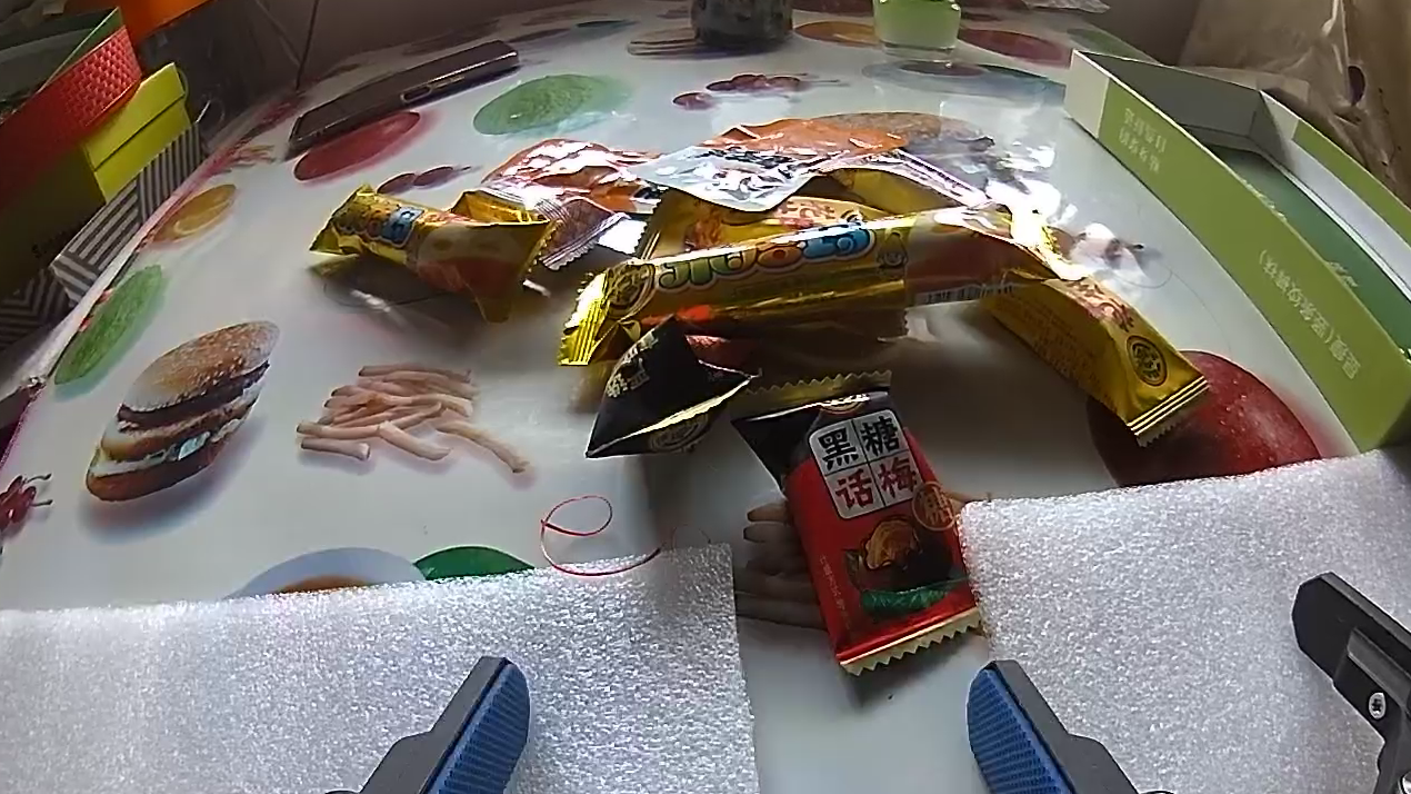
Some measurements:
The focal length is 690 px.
How long is the red packet at column 873, row 519 at its longest point?
[A] 2.1in
[B] 3.9in
Answer:
A
Please tell me the depth of the long gold snack bar at column 1090, row 334 as seen from the camera.
[A] 3.1in
[B] 12.7in
[C] 6.2in
Answer:
C
